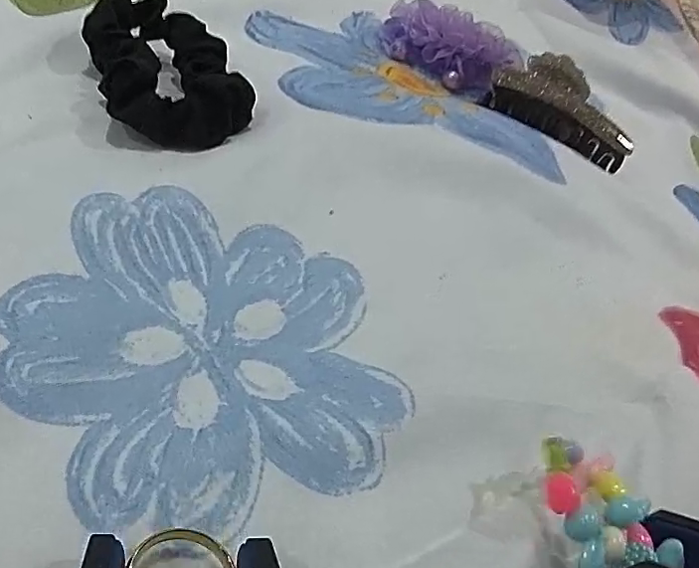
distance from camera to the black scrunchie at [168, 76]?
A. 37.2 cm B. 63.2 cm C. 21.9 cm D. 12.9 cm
C.

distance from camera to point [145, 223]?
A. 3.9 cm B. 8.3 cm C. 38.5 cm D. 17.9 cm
D.

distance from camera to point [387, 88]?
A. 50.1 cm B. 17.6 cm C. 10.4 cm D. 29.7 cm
D.

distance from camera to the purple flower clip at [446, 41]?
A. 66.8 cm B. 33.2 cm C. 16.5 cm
B.

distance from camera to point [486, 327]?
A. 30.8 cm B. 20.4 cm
B.

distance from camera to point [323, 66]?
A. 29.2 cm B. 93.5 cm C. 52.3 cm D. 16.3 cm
A.

